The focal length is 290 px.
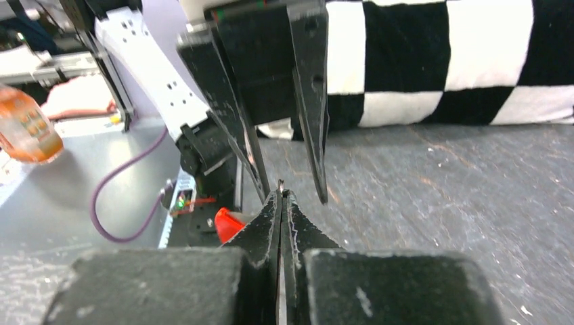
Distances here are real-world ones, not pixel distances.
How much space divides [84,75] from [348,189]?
1.04 m

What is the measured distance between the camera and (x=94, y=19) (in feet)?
1.32

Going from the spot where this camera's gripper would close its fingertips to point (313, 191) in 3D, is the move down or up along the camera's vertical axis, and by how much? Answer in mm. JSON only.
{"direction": "down", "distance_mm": 34}

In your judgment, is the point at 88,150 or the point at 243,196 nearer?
the point at 243,196

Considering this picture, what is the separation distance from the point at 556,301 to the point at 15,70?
4.977 feet

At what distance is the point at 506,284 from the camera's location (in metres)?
0.38

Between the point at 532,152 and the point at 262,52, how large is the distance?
625 mm

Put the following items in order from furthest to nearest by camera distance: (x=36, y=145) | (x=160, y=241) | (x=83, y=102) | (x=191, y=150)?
1. (x=83, y=102)
2. (x=36, y=145)
3. (x=160, y=241)
4. (x=191, y=150)

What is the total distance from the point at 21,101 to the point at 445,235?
2.671ft

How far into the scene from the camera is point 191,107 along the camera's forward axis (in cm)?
43.9

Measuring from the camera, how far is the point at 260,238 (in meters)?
0.09

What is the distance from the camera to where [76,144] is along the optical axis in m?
0.70

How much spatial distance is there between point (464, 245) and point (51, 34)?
1.55 m

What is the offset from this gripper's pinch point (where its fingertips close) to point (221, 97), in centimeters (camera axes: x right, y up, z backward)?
(-3.7, 5.6, -2.6)

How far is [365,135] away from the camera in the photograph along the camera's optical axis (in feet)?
2.10

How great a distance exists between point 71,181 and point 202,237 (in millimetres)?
344

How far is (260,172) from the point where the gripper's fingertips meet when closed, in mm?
47

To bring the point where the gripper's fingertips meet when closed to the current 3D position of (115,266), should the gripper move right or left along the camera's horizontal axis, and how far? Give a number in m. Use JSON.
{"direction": "left", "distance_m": 0.017}

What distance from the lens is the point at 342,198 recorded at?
20.06 inches

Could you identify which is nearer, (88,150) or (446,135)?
(446,135)

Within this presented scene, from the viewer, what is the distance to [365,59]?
1.705 ft

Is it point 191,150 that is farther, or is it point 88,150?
point 88,150

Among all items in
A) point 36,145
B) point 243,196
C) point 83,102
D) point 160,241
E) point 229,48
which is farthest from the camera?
point 83,102

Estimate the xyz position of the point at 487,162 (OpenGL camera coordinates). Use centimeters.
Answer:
(38.1, 0.3, -54.9)

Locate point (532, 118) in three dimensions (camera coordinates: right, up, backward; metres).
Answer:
(0.510, 0.094, -0.599)

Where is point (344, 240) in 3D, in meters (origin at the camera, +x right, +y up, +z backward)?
(0.091, -0.117, -0.446)

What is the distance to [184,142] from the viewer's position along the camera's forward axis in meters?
0.43
